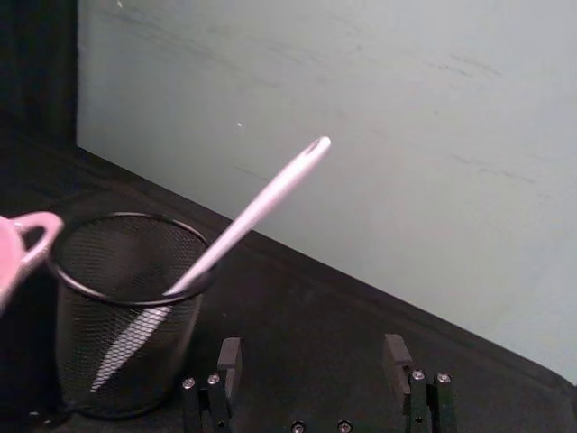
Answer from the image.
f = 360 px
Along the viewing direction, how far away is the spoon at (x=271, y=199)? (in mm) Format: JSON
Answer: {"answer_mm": 197}
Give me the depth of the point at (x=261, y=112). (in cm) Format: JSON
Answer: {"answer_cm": 71.5}
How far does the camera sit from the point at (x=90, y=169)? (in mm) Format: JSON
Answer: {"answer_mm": 460}
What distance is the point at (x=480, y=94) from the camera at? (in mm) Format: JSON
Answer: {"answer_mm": 587}
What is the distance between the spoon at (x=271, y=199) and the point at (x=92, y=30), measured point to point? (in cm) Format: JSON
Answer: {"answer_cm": 81.9}
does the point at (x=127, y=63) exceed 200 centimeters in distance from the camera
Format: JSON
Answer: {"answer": false}
